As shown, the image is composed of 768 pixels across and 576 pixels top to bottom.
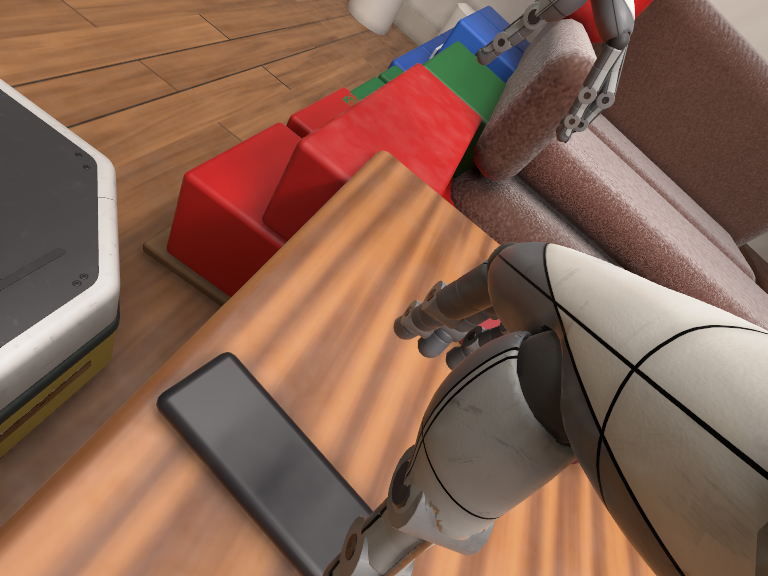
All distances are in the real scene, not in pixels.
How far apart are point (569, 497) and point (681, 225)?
1.244 m

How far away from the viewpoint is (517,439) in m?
0.080

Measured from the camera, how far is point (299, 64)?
1.531 metres

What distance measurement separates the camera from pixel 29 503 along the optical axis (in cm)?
20.5

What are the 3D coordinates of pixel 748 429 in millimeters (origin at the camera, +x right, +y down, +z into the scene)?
(44, 17, 47)

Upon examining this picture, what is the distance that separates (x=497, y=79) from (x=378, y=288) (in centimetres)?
119.2

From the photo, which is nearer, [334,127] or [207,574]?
[207,574]

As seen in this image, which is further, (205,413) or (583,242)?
(583,242)

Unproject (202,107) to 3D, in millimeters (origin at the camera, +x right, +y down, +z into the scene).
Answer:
(-516, -513, 1101)

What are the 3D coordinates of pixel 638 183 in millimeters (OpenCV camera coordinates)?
(835, -343, 1270)

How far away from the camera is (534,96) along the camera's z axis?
0.810 metres

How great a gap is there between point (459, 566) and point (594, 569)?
169 millimetres

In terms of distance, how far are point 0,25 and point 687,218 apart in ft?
7.092

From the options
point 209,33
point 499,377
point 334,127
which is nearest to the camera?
point 499,377

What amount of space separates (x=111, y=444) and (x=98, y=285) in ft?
0.999

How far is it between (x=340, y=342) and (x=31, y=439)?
520mm

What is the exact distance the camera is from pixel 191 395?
0.252m

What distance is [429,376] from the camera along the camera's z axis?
39.6 cm

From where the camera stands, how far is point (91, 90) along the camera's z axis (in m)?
0.927

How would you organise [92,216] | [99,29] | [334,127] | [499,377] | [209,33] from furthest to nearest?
[209,33] → [99,29] → [334,127] → [92,216] → [499,377]

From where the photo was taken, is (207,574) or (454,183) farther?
(454,183)

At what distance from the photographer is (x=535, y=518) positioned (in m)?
0.370

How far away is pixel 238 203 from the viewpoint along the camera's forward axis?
2.131 feet
